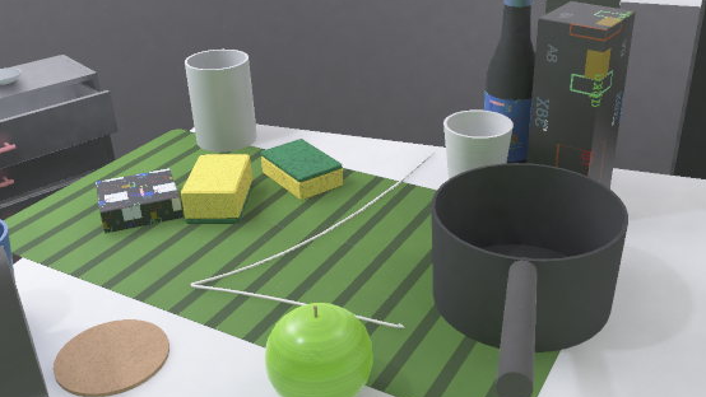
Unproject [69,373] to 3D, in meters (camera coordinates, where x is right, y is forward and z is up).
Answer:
(-0.233, 0.638, -0.144)

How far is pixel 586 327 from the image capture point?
25.18 inches

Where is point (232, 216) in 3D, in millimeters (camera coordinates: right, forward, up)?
(-131, 838, -20)

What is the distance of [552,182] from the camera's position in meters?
0.732

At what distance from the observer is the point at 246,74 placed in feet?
3.212

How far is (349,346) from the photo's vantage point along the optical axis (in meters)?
0.559

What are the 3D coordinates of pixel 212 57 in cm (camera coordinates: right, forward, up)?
(-18.6, 101.8, 18.7)

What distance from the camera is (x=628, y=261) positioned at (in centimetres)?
75.0

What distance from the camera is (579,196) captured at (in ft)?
2.360

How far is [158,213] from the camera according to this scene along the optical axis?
0.846 meters

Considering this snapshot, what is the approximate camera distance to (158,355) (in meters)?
0.653

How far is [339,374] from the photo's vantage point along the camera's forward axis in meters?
0.553
